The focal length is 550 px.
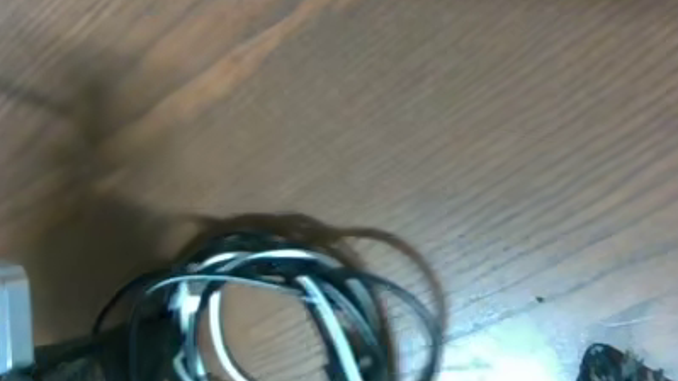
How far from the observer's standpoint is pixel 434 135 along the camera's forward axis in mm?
255

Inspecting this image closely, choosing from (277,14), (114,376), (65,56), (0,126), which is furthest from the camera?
(0,126)

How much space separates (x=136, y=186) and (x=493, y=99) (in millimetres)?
197

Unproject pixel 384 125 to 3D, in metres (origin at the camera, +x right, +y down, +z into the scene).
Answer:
(0.022, -0.031, 0.262)

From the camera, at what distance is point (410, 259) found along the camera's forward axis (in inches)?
10.41

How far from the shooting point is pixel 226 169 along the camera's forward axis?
0.292m

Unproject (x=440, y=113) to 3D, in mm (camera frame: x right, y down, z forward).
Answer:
(46, -35, 253)

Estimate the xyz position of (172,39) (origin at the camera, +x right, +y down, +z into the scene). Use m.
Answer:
(-0.089, -0.080, 0.295)

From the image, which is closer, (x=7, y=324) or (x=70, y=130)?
(x=7, y=324)

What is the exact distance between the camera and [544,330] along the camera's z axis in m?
0.247

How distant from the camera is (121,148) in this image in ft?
1.023

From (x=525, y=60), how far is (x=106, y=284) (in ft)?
0.855

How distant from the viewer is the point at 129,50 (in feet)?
0.998

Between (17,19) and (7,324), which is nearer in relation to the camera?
(7,324)

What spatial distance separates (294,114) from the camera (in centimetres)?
27.6

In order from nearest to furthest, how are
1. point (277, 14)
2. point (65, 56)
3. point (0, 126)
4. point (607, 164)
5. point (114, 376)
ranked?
point (607, 164)
point (114, 376)
point (277, 14)
point (65, 56)
point (0, 126)

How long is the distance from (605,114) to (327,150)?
0.124 m

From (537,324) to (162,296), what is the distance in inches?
7.82

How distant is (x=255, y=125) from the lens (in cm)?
28.4

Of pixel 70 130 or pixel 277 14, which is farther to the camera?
pixel 70 130

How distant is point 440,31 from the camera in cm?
25.0

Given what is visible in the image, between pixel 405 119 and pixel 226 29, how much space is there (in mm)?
104

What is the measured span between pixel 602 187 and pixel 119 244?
0.839ft
